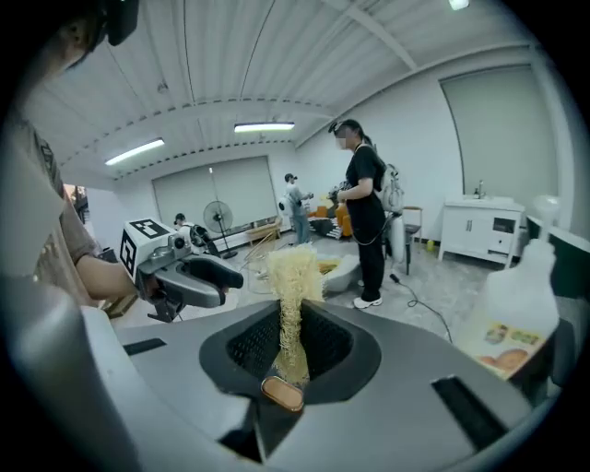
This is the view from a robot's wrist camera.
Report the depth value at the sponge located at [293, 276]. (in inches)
about 3.9 in
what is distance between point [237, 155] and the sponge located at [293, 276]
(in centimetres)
about 465.2 cm
